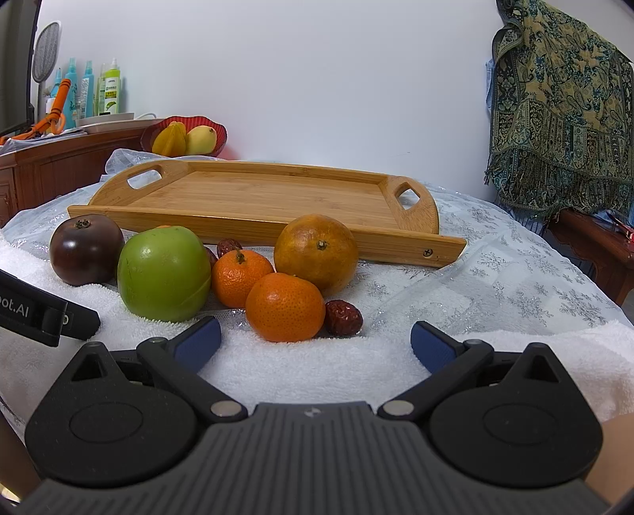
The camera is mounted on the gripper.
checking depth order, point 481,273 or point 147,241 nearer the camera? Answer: Point 147,241
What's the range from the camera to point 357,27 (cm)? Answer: Roughly 60.8 centimeters
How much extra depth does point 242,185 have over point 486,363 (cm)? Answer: Roughly 30.9 centimeters
